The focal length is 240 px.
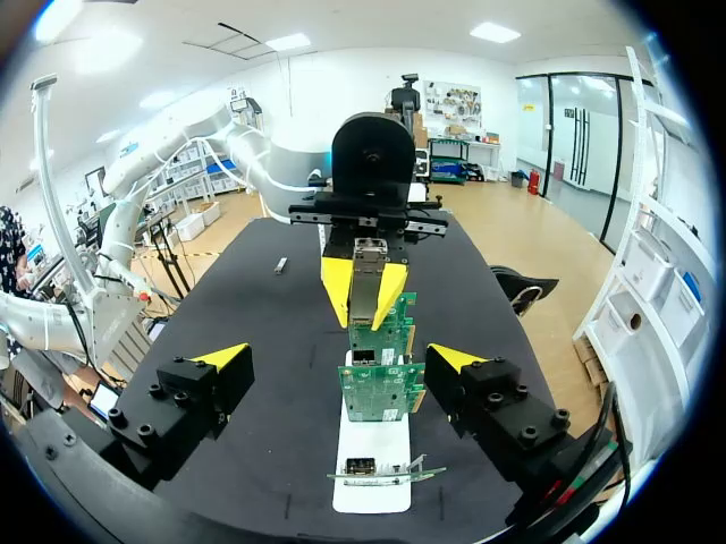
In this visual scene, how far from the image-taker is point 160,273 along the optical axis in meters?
2.043

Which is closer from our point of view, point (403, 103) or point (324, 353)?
point (324, 353)

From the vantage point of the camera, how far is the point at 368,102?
3136 millimetres

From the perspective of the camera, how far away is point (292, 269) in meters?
0.522

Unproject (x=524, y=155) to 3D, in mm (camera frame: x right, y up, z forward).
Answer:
(3347, 2060, 3264)

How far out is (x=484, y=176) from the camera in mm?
3522

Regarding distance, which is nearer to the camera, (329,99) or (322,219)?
(322,219)

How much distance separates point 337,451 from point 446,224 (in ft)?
0.861

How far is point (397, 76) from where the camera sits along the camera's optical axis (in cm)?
285.0

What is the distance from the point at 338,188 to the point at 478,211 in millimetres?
2830

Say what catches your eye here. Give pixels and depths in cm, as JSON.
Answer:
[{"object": "optical module", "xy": [365, 278], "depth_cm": 11.2}]

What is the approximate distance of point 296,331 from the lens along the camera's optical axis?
37.2cm

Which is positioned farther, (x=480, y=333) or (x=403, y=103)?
(x=403, y=103)

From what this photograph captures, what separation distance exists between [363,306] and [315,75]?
4.073 m

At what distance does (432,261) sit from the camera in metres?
0.502

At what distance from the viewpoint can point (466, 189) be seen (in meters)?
3.146

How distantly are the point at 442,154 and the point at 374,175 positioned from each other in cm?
401.8

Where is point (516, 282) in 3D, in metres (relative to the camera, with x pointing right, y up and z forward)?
(0.612, -0.067, 0.710)
